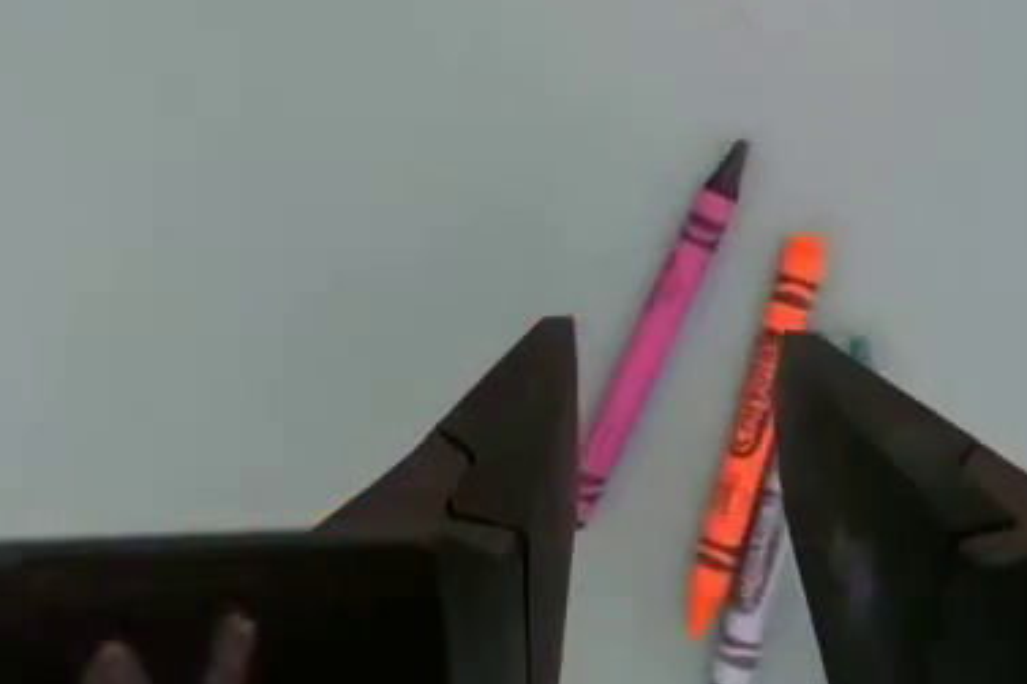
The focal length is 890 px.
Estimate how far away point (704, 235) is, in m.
0.194
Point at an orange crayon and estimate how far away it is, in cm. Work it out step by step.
Pixel: (802, 254)
Endpoints: (694, 636), (810, 236)
Apparent span = √((810 − 694)² + (636 − 236)²) = 416 px
Real span ≈ 9.6 cm
Depth = focal length × real span ÷ apparent span = 890 × 9.6 ÷ 416 = 20.5 cm
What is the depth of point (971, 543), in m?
0.063
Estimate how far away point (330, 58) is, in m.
0.191
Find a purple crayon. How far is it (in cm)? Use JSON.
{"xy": [712, 205], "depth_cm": 19.3}
